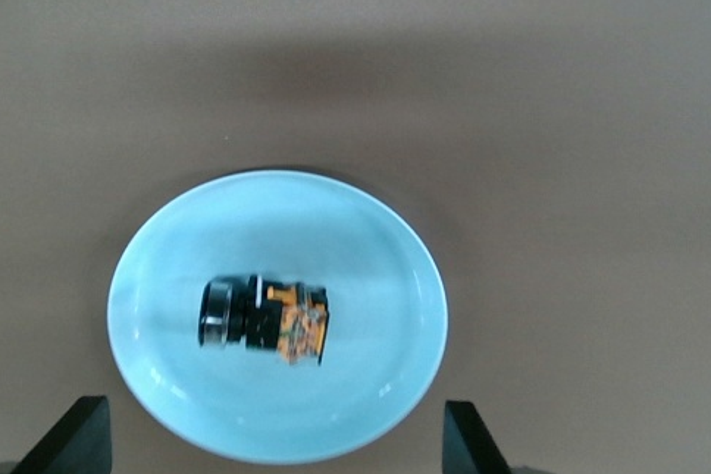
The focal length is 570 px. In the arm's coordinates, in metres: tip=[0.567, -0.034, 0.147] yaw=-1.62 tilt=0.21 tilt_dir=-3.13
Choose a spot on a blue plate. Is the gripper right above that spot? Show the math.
Blue plate: pixel (284, 226)
Going straight down, the gripper lands at: (291, 230)
Offset right in the image: about -0.004 m
Offset up in the image: about 0.002 m
Image right, in the arm's axes = (cos(yaw), sin(yaw)) = (cos(-1.62), sin(-1.62)) = (-0.049, -0.999)
Image up, in the arm's axes = (-sin(yaw), cos(yaw)) = (0.999, -0.049)
Move = offset right * image right + offset up * image up = -0.004 * (-0.049, -0.999) + 0.002 * (0.999, -0.049) = (0.002, 0.004) m
Target = tip + move = (0.567, -0.034) + (0.002, 0.004) = (0.569, -0.030) m
Length of the move = sqrt(0.002^2 + 0.004^2) = 0.004 m
Lined up (within 0.02 m)? 0.004 < 0.02, so yes
